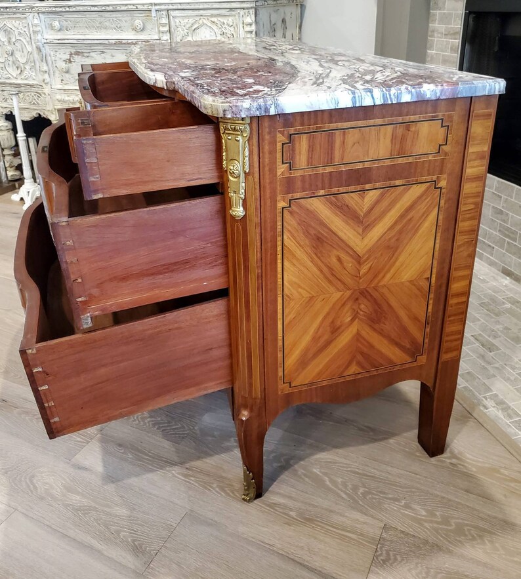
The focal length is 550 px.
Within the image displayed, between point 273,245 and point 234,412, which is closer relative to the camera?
point 273,245

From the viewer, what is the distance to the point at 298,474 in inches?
50.5

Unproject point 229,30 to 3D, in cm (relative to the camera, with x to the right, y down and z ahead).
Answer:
(-13, -109, 232)

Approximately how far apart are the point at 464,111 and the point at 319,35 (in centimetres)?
193

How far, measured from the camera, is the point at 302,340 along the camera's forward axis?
3.52ft

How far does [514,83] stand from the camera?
2.04 metres

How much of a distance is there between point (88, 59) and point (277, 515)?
2190mm

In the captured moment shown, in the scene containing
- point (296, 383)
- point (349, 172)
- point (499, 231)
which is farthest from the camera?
point (499, 231)

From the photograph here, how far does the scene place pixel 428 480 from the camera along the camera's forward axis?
125cm

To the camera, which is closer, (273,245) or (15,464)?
(273,245)

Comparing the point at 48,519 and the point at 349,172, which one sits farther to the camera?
the point at 48,519

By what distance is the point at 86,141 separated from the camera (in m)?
0.85

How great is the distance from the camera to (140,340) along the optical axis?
1.02 meters

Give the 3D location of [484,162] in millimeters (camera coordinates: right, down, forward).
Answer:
(409, -231, 1011)

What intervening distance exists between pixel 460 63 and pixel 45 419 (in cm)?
201

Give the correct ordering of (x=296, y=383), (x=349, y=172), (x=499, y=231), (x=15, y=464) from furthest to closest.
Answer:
1. (x=499, y=231)
2. (x=15, y=464)
3. (x=296, y=383)
4. (x=349, y=172)

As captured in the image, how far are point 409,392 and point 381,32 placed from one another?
1.79m

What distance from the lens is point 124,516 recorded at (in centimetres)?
118

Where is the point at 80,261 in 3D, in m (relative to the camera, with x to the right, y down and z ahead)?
(-0.30, -0.05, 0.92)

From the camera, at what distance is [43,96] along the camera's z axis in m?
2.66

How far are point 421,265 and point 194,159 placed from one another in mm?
482

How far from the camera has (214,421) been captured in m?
1.46

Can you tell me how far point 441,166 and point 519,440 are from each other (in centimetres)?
76
